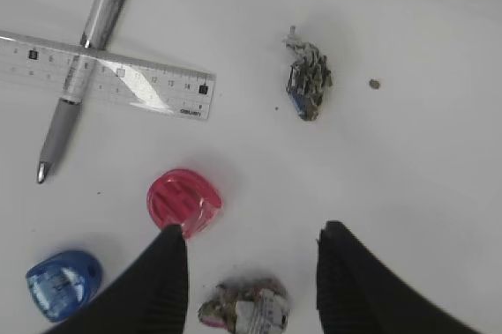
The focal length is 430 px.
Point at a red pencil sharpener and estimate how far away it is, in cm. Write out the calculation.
Pixel: (183, 198)
Edges: (157, 178), (205, 226)
Size in pixels = √((205 - 157)² + (226 - 178)²) = 68 px
Physical size ≈ 4.0 cm
Depth = focal length × physical size / size in pixels = 430 × 4.0 / 68 = 25.3 cm
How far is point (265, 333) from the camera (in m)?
0.246
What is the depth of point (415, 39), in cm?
25.5
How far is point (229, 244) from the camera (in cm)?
27.5
